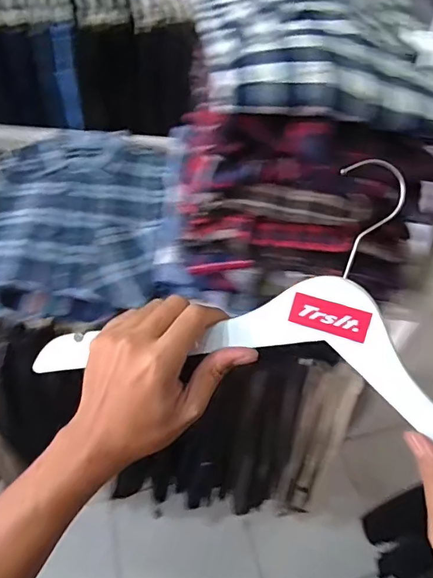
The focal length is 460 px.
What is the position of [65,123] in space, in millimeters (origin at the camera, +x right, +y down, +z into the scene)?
(-425, -467, 1271)

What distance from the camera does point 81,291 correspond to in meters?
0.59

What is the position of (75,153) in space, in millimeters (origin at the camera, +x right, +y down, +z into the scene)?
(-240, -231, 769)

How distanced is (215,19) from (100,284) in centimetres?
35.1

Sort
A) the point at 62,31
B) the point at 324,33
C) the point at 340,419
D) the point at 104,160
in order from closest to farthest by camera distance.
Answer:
the point at 324,33 < the point at 104,160 < the point at 340,419 < the point at 62,31

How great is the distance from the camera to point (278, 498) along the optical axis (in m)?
1.06

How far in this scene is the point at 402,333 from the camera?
703 mm

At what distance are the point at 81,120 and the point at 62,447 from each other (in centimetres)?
115.5

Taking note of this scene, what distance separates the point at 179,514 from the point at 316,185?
1.27m

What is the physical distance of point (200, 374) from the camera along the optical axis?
1.110 ft

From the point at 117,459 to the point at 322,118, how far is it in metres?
0.33

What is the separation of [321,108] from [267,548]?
1360 mm

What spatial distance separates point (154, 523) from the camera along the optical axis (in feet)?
4.61

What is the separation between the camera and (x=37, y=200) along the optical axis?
26.54 inches

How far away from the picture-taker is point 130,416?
1.049 feet

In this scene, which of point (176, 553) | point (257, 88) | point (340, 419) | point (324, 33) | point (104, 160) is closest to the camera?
point (257, 88)

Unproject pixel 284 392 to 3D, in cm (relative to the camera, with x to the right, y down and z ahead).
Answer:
(12.3, 18.6, 83.3)

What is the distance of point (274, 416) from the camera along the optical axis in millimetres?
869

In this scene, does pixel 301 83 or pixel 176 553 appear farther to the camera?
pixel 176 553

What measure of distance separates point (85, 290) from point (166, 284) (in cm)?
10.5

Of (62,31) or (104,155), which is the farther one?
(62,31)

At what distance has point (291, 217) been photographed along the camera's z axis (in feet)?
1.55

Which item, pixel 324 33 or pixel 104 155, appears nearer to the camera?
pixel 324 33
